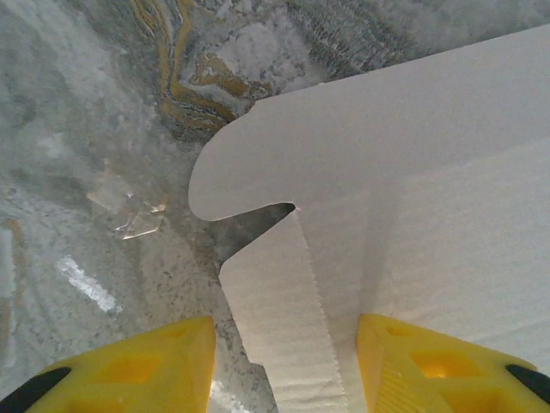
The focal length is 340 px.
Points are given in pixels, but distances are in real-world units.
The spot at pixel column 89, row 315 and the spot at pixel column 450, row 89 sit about 11 cm from each other.
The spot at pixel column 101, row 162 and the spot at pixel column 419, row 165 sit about 8 cm from each other.
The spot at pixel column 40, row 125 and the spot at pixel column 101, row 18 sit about 3 cm from each other.
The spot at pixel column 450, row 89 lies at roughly 9 cm from the camera.
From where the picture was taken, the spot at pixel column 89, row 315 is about 9 cm away.
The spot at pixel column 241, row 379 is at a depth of 10 cm.
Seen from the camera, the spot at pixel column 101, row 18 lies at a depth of 8 cm.
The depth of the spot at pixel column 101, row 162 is 8 cm.
